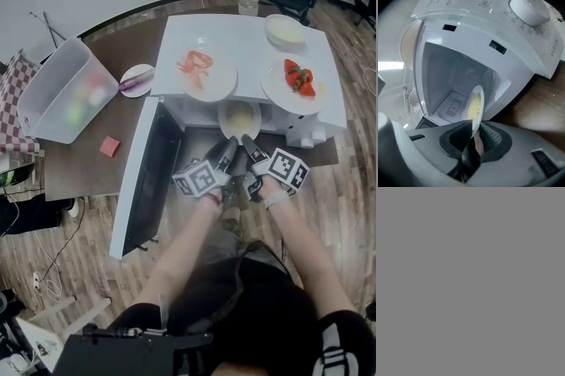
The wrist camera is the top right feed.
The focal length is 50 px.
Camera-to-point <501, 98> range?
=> 9.7 cm
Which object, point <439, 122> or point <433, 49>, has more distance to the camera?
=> point <439, 122>
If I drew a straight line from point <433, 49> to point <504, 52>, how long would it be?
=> 13.8 cm
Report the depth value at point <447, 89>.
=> 35.0 cm
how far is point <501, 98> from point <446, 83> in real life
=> 28.6 cm
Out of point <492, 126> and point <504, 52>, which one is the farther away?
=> point <492, 126>
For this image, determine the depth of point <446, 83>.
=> 29.2 cm
